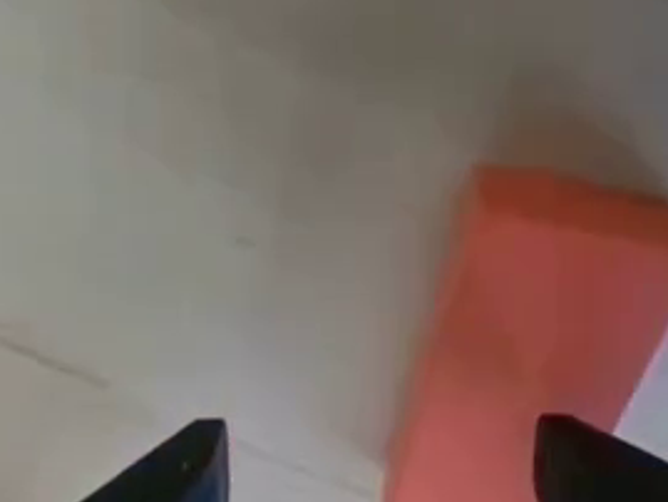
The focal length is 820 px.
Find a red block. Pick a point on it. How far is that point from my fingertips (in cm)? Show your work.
Where the fingertips would meet: pixel (387, 459), depth ≈ 10.9 cm
Red block: pixel (537, 361), depth ≈ 10.6 cm
Ahead = object depth − fingertip depth = 10.6 − 10.9 = -0.3 cm
Right of the fingertips ≈ 1.9 cm
Down from the fingertips ≈ -1.3 cm
Total distance = √(ahead² + right² + down²) = √((-0.3)² + 1.9² + (-1.3)²) = 2.3 cm
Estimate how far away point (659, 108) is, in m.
0.096
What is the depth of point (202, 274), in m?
0.122
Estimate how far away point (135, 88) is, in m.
0.107
